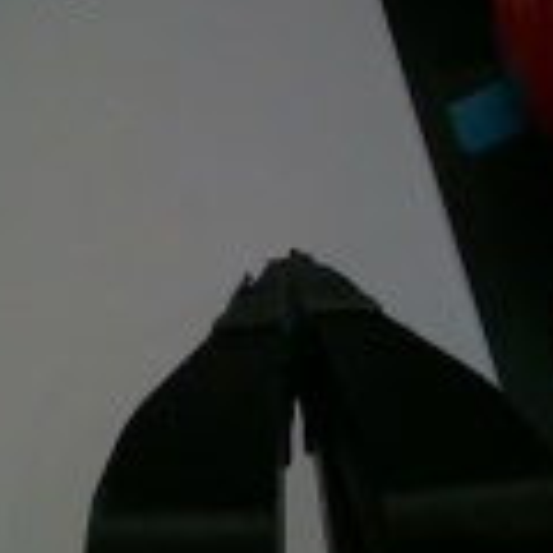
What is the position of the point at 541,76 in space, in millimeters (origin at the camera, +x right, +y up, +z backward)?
(105, 59, -284)

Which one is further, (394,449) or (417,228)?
(417,228)

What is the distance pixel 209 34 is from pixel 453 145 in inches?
5.58

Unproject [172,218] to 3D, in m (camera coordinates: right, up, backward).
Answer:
(-0.051, 0.021, -0.353)

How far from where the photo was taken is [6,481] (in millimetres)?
323

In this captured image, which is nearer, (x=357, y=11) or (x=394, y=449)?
(x=394, y=449)

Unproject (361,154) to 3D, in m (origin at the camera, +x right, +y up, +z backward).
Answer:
(0.040, 0.043, -0.341)

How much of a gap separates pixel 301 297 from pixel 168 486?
0.05 meters

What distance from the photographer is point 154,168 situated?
0.37m

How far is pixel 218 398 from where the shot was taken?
3.65 inches

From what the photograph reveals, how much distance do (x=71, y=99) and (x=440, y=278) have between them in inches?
8.50

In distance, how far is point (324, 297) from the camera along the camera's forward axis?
12.1 cm

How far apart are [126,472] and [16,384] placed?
0.927 feet

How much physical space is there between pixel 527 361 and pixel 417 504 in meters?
0.23

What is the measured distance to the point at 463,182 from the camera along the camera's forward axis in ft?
1.07

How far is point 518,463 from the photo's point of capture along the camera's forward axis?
7.9 centimetres

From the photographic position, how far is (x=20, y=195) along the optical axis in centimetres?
38.0

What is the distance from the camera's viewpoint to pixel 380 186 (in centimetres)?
33.3

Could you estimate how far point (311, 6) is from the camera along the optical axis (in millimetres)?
379

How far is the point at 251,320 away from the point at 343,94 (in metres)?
0.26
